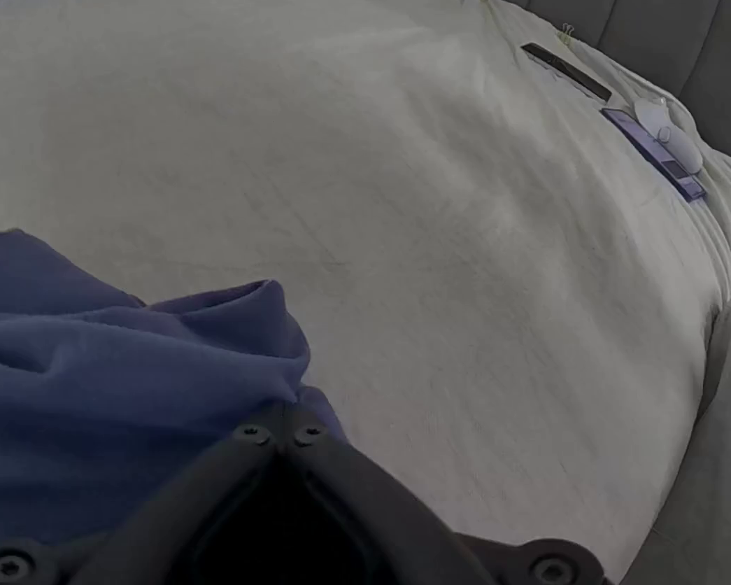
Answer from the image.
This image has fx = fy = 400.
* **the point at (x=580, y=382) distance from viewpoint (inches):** 7
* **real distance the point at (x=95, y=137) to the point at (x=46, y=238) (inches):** 4
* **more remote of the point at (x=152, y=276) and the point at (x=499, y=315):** point at (x=499, y=315)
